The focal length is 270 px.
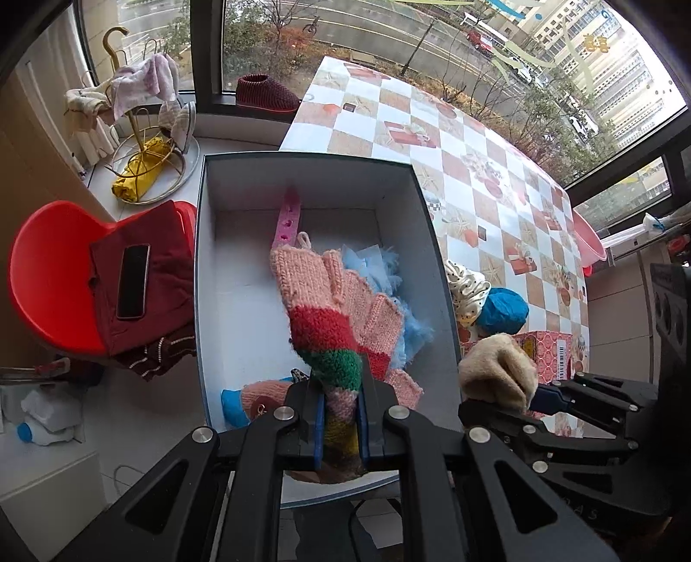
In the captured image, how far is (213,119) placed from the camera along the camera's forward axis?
2.574 ft

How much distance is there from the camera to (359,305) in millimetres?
129

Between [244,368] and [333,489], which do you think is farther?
[244,368]

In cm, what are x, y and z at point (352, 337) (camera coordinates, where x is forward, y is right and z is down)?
(9.9, 0.5, 1.6)

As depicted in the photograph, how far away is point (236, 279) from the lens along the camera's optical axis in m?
0.263

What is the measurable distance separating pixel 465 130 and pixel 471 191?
0.598 feet

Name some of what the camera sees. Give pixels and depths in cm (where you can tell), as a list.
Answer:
- striped knitted glove (333,311): 9.5 cm
- phone (133,281): 43.0 cm
- red chair (48,277)
- open grey box (207,303)

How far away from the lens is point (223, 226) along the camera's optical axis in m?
0.271

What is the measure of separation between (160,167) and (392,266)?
0.989m

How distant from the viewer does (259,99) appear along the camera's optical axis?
0.711 metres

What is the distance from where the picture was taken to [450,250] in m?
0.357

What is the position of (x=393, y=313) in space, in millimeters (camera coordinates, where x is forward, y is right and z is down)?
(144, 30, 10)

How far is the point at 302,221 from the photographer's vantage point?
0.983ft

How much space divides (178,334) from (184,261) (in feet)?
0.476

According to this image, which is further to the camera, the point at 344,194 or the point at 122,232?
the point at 122,232

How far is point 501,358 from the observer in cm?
11.7

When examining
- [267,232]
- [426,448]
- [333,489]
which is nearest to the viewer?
[426,448]

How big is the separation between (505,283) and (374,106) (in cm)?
38.5
